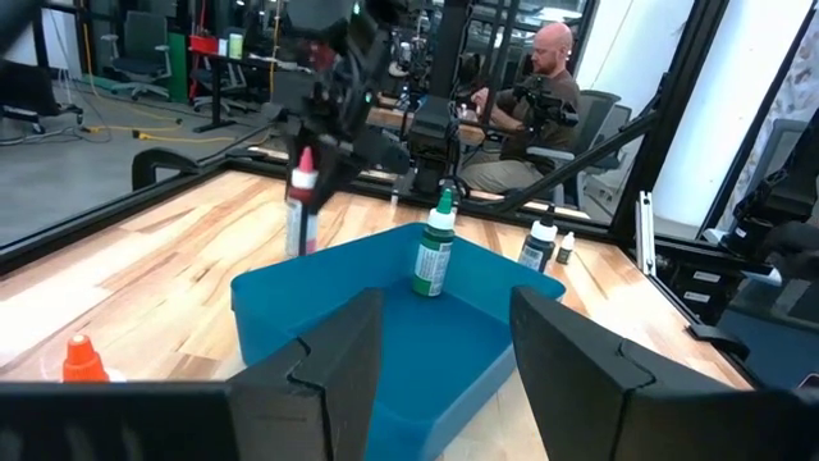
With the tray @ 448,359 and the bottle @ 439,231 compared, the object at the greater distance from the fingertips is the bottle.
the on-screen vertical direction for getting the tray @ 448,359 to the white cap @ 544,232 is up
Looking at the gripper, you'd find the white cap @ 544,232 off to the right in this shot.
